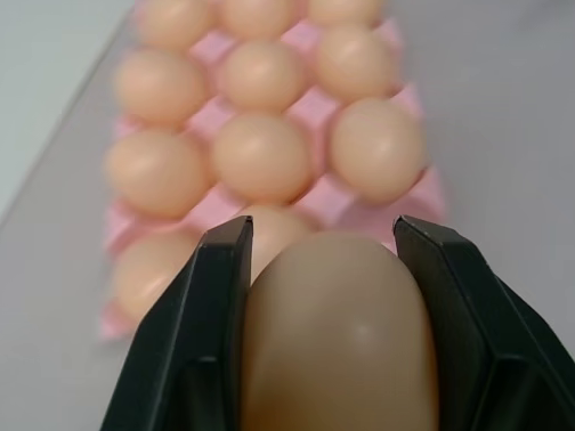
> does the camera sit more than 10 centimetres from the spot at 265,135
yes
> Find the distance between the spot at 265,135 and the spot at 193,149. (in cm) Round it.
about 3 centimetres
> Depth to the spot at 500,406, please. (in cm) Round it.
about 6 centimetres
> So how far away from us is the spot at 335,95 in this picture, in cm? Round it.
about 20 centimetres
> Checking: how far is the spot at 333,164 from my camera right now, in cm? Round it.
about 18 centimetres
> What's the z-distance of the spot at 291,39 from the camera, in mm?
about 215 millimetres
